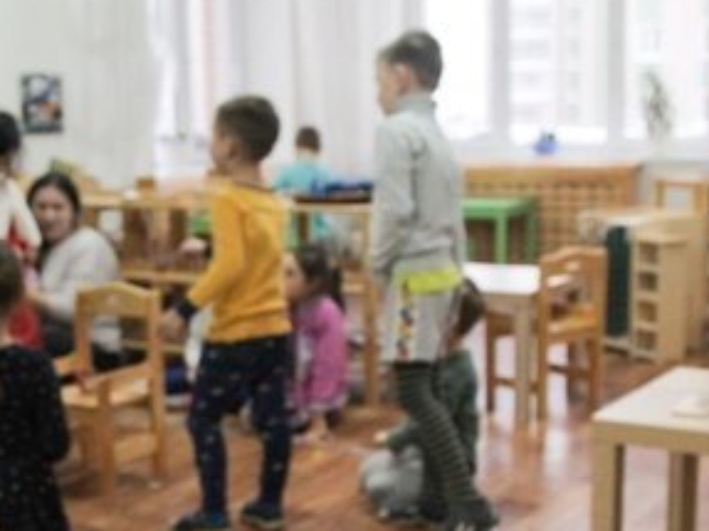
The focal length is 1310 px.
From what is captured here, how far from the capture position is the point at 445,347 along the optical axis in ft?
11.4

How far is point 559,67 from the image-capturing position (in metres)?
8.41

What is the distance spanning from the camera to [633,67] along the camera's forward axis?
8.17 meters

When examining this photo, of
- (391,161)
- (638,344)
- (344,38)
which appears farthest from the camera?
(344,38)

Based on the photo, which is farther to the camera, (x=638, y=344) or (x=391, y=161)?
(x=638, y=344)

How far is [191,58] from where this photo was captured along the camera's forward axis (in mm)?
8138

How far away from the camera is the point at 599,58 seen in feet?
27.1

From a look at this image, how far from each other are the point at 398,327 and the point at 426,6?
5.75m

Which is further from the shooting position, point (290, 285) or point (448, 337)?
point (290, 285)

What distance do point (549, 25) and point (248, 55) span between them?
73.6 inches

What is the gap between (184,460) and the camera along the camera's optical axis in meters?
4.26

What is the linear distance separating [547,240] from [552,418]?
3.23 metres

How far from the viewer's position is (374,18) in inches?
327

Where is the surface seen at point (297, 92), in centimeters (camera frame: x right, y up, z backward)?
(-36, 106, -828)

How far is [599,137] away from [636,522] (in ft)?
16.2

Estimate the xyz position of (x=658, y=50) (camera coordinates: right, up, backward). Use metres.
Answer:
(1.75, 1.24, -8.08)

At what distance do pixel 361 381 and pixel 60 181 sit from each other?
4.92 feet

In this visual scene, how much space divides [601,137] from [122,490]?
5057 mm

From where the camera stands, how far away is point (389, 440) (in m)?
3.73

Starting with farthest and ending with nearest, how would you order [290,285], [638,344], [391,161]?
1. [638,344]
2. [290,285]
3. [391,161]

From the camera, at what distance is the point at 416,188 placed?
3293 mm

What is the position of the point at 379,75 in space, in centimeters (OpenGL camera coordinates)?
(6, 47, -338)

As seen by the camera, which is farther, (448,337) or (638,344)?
(638,344)
